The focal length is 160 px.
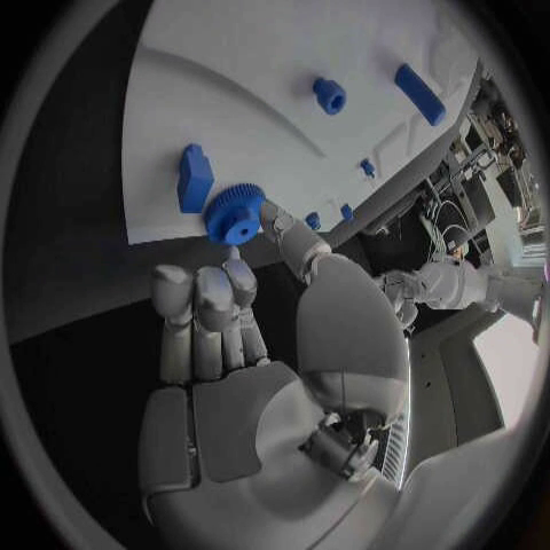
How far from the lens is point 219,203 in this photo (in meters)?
0.113

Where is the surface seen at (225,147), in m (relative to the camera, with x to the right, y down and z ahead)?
(-0.028, -0.065, 0.083)

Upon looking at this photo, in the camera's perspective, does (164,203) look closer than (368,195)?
Yes

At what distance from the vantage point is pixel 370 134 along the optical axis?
11.7 centimetres

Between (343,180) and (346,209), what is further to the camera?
(346,209)

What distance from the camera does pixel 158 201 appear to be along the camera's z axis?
86 millimetres

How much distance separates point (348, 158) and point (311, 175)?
0.168 feet

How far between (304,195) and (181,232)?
139 mm

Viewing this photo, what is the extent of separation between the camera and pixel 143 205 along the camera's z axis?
0.265ft

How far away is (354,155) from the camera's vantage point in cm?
14.1

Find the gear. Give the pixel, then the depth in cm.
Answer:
(234,217), 12.3 cm

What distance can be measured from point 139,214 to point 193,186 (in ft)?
0.198

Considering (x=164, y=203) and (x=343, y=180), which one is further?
(x=343, y=180)

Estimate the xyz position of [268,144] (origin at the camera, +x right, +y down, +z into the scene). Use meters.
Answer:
(-0.001, -0.074, 0.096)

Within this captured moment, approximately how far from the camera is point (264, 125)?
81mm

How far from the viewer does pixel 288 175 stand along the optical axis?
13.4 cm

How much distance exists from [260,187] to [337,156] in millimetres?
86

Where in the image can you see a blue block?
(196,177)

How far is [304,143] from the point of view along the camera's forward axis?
0.350 feet
